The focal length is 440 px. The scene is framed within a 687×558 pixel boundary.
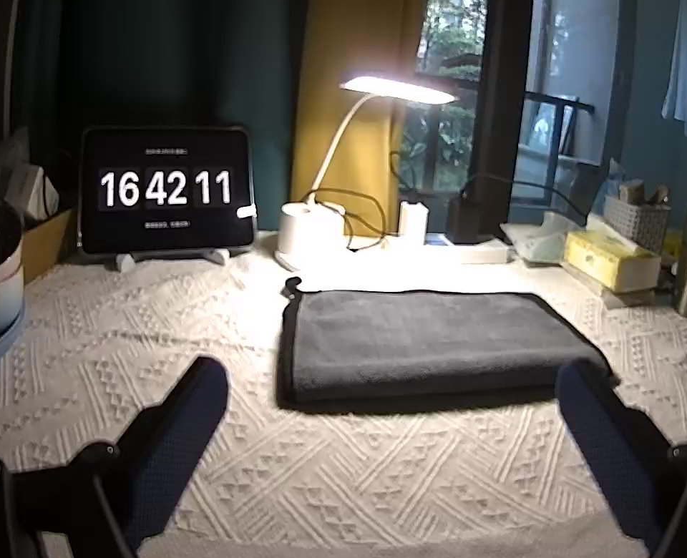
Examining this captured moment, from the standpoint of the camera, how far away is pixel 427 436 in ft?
0.995

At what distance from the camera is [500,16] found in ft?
2.200

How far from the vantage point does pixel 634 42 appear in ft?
6.002

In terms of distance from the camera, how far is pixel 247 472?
258 mm

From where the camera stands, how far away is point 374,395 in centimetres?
33.6

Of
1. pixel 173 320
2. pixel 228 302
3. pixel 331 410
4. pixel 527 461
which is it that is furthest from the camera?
pixel 228 302

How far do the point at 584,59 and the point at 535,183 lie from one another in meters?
0.891

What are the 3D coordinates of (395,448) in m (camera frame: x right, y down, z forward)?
(0.034, 0.119, 0.290)

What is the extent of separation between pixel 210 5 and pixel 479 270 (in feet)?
1.830

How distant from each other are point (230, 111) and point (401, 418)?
0.498m

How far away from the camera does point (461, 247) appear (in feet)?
2.135

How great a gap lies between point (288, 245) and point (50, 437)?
0.409 metres

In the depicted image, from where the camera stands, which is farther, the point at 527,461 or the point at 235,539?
the point at 527,461

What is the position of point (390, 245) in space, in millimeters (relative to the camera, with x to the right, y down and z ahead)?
(69, -50, 648)

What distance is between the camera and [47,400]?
0.279 m

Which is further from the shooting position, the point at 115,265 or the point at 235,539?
the point at 115,265

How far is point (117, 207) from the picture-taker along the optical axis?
527 mm

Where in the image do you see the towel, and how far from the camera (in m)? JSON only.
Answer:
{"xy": [429, 348], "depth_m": 0.399}
